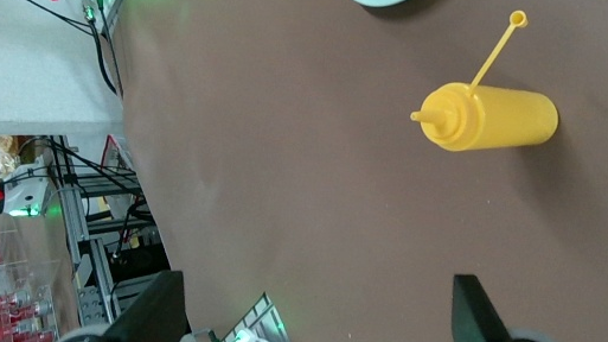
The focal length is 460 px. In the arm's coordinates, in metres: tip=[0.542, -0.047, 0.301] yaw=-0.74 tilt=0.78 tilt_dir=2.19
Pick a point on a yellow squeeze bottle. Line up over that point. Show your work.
Yellow squeeze bottle: at (472, 115)
Where the gripper would land: (586, 193)
Error right in the picture ≈ -0.028 m
Error up in the picture ≈ 0.064 m
Picture right, in the arm's axes = (cos(yaw), sin(yaw)) = (cos(-0.74), sin(-0.74)) = (0.738, -0.674)
Picture up, in the arm's axes = (-sin(yaw), cos(yaw)) = (0.674, 0.738)
Move = error right × picture right + error up × picture up = -0.028 × (0.738, -0.674) + 0.064 × (0.674, 0.738) = (0.022, 0.066) m
Goal = tip + move = (0.542, -0.047) + (0.022, 0.066) = (0.564, 0.019) m
Distance to move = √(0.022² + 0.066²) = 0.070 m
Lined up before the move (within 0.02 m)? 0.070 ≥ 0.02, so no
